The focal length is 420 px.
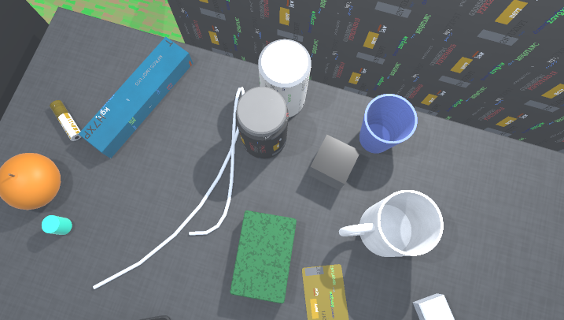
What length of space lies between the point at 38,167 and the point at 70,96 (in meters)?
0.139

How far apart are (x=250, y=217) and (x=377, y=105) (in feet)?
0.737

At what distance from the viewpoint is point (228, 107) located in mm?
637

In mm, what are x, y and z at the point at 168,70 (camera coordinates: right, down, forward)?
(-165, -130, 610)

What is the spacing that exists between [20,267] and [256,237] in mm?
334

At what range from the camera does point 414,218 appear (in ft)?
1.878

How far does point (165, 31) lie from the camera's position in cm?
158.0

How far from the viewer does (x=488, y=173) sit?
61.9 cm

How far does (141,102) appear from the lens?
59.8 centimetres

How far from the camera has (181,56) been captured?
616 mm

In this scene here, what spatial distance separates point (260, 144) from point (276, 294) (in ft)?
0.620

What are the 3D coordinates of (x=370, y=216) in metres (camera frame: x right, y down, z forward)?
(0.109, 0.069, 0.531)

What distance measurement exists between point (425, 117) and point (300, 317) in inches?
13.27

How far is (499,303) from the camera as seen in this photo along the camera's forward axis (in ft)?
1.895

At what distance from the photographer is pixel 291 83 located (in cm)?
51.7

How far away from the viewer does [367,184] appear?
24.11 inches

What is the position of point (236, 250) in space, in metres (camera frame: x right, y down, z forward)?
(-0.063, 0.124, 0.588)

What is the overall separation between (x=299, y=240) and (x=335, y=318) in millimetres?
110
